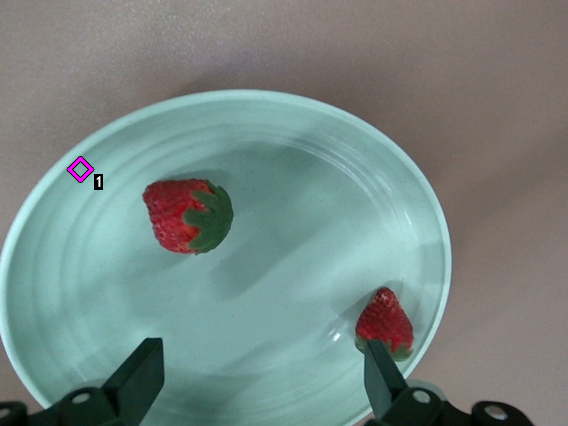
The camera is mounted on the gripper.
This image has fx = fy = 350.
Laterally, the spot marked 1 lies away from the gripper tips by six centimetres to the left.
